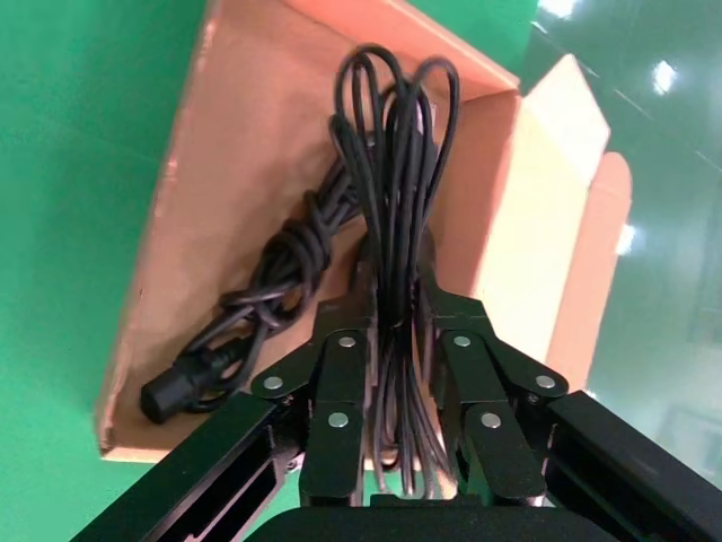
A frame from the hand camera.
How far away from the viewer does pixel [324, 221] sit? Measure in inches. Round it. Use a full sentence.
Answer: The depth of pixel [324, 221] is 11 in.
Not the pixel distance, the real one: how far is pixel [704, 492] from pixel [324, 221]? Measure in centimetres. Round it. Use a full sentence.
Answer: The actual distance between pixel [704, 492] and pixel [324, 221] is close to 24 cm.
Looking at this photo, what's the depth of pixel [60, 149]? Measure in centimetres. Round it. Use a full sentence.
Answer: From the lens, pixel [60, 149] is about 22 cm away.
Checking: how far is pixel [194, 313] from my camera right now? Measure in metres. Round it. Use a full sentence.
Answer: Relative to the camera, pixel [194, 313] sits at a depth of 0.26 m.
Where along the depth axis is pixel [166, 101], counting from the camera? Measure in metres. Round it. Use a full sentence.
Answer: Along the camera's viewing axis, pixel [166, 101] is 0.24 m out.
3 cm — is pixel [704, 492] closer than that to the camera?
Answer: no
